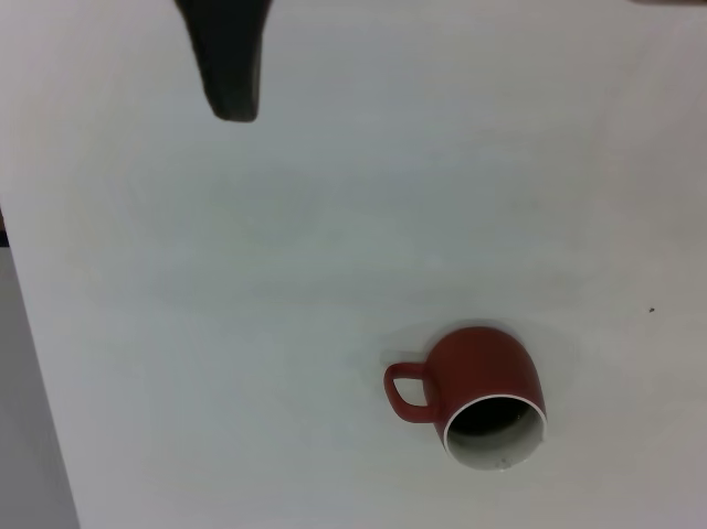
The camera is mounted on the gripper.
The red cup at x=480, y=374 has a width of 94 mm.
